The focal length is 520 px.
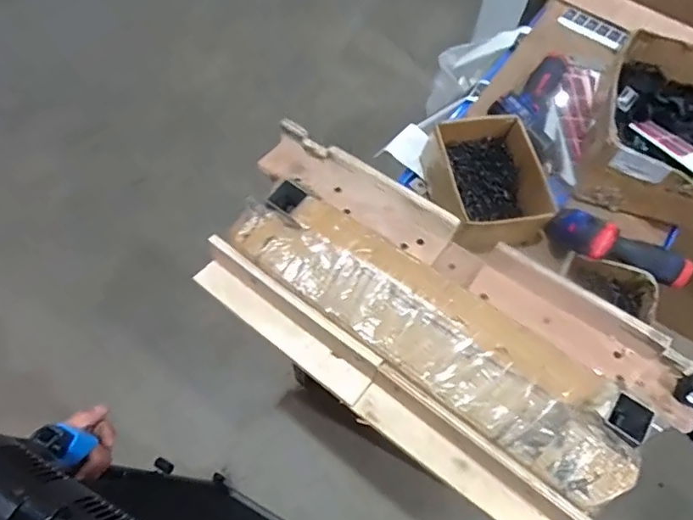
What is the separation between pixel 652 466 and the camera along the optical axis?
1.35 metres

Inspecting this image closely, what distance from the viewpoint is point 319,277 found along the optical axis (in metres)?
0.58

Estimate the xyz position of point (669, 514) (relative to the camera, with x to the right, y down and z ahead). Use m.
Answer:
(0.793, 0.626, 1.289)

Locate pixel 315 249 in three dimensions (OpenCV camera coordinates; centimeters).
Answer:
(-3.7, -1.2, 59.1)

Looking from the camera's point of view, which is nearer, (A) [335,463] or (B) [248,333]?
(A) [335,463]

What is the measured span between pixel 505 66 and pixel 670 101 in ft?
0.98

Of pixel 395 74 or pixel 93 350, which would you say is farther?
pixel 395 74

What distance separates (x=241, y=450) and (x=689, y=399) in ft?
3.45

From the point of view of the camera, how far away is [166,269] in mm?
1602

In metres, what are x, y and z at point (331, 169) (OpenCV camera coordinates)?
(-0.020, -0.113, 0.641)

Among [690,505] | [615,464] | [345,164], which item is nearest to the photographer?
[615,464]

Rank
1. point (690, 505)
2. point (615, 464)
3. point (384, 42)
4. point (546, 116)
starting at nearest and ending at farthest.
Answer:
point (615, 464)
point (546, 116)
point (690, 505)
point (384, 42)

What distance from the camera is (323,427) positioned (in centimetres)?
145.3

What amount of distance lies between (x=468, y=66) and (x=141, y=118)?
43.11 inches

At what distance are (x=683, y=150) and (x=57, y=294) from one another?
1572mm

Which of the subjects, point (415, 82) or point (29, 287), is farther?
point (415, 82)

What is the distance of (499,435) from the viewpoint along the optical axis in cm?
52.5

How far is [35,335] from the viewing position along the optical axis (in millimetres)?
1462

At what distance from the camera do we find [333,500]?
1.25 meters

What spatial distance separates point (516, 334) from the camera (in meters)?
0.56

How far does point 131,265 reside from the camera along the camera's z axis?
159.3 centimetres

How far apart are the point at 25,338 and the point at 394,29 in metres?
1.56

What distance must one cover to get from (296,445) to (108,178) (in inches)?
42.38
